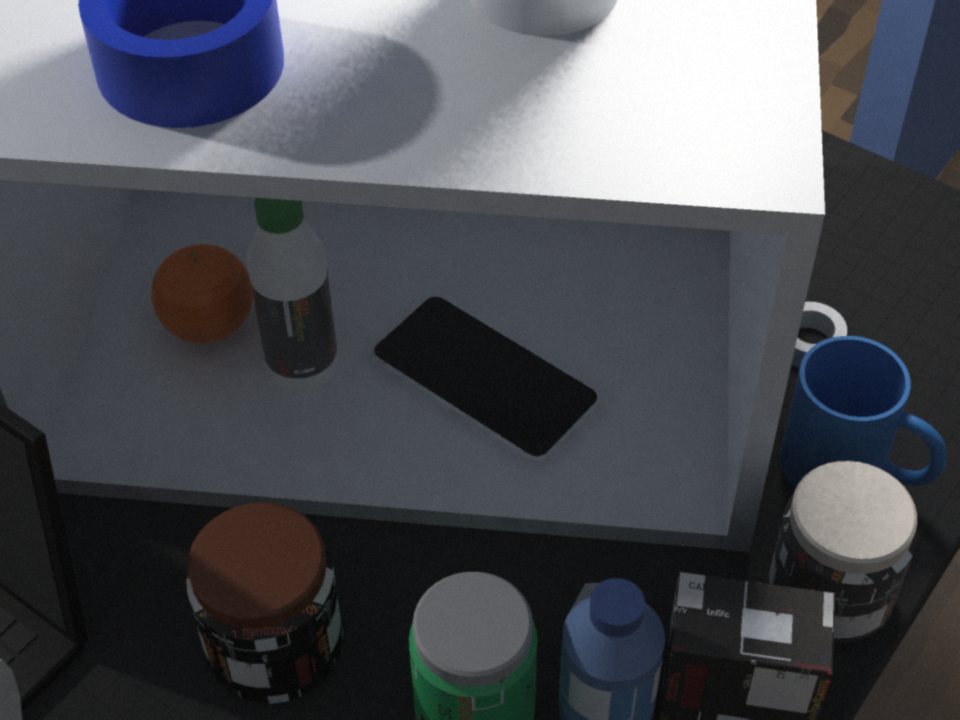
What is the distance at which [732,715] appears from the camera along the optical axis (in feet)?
3.077

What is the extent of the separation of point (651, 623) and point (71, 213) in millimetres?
493

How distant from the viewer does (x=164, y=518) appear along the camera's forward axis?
3.472 feet

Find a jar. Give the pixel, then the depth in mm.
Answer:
(848, 543), 929 mm

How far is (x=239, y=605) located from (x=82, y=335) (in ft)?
1.050

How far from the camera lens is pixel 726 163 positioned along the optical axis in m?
0.821

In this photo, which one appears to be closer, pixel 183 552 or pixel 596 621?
pixel 596 621

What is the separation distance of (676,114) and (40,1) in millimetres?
371

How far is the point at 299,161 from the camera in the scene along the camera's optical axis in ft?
2.708

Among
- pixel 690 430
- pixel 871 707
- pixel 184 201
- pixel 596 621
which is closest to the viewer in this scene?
pixel 596 621

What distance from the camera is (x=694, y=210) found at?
80.5 cm

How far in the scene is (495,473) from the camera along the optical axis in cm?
105.9

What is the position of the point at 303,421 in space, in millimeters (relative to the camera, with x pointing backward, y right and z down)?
(-1088, -121, 42)

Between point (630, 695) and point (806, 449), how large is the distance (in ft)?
0.744

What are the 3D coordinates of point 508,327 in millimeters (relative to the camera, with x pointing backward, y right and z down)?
(-1141, 20, -23)

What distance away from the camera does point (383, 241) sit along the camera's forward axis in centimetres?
119.6

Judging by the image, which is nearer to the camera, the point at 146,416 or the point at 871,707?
the point at 146,416

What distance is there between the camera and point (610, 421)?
1.086 meters
